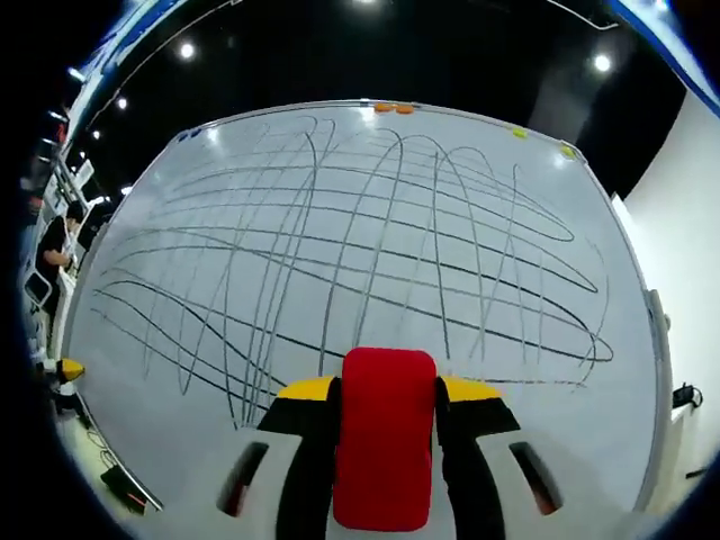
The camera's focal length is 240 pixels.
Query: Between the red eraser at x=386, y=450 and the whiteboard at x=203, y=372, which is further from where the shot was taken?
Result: whiteboard
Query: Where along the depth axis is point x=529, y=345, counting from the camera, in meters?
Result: 0.139
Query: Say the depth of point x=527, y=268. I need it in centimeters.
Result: 17.4
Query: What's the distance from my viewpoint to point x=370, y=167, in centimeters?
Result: 23.4
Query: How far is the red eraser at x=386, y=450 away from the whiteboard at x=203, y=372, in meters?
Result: 0.145
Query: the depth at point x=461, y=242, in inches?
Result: 7.2
